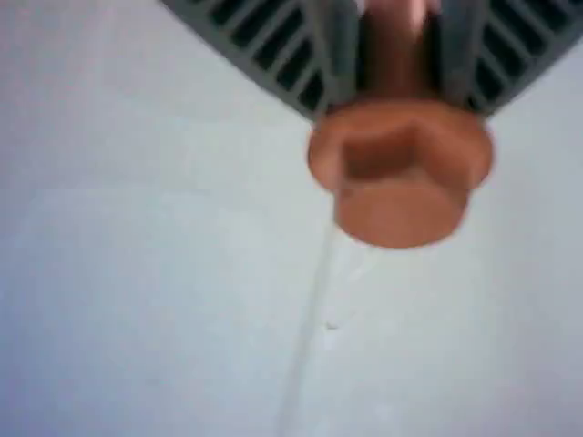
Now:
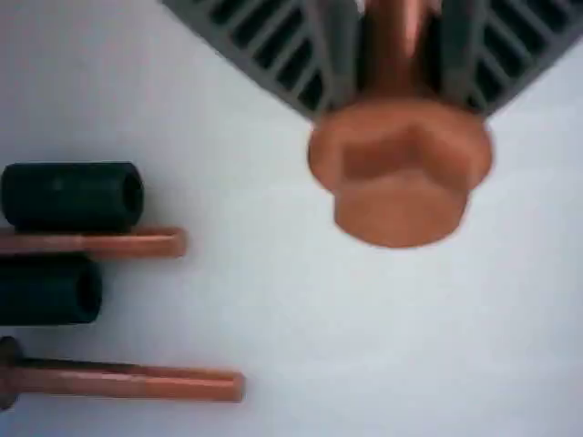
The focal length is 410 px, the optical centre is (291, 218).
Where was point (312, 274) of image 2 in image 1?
[461, 278]
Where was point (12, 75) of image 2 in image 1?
out of view
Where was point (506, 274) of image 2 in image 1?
out of view
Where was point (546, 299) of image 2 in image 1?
out of view
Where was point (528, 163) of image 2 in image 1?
out of view
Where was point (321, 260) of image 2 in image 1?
[478, 266]
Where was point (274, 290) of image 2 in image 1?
[408, 284]
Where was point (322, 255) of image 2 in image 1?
[482, 260]
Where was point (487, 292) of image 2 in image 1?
out of view
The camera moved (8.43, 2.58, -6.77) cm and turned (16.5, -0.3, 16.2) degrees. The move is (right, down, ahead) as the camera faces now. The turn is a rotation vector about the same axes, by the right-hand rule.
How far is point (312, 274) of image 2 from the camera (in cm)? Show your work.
Match in image 1: (461, 278)
Lens distortion: small
With the camera's turn undone = (461, 278) rotated by (-16.5, 0.3, -16.2) degrees = (504, 350)
Shift in x = 504 - 312 = 192 px
Pixels from centre = 504 - 291 = 213 px
Depth = (focal length * move right - pixels from centre * move ahead) / shift = (410 * 8.43 - 213 * (-6.77)) / 192 = (3456.3 - (-1442.01)) / 192 = 4898.31 / 192 = 25.5 cm
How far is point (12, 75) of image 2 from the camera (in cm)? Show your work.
Match in image 1: out of view, so can't triangulate
Depth ~ 24.2 cm
